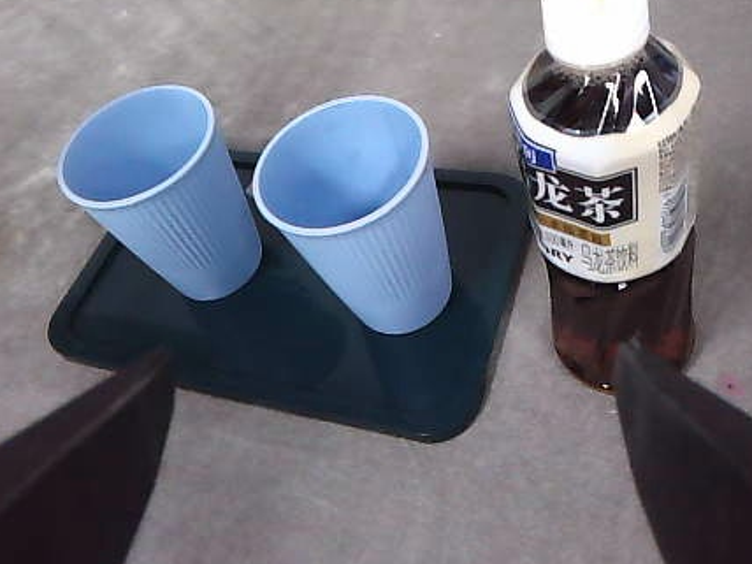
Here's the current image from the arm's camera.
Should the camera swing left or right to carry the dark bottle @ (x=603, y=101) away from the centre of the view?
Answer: left
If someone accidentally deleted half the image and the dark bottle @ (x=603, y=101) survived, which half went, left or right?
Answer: left
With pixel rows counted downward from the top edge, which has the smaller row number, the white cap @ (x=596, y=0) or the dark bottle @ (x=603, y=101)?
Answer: the white cap
